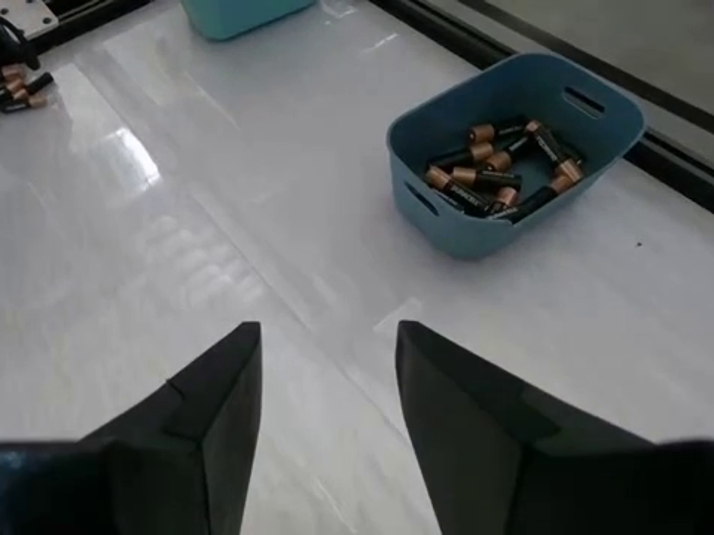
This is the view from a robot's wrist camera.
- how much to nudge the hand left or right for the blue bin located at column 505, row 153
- right: 5.9 inches
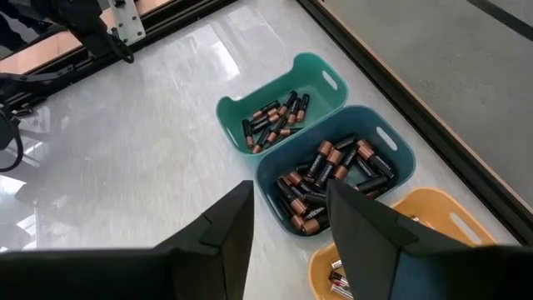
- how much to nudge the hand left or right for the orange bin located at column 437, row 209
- right: 6.2 inches
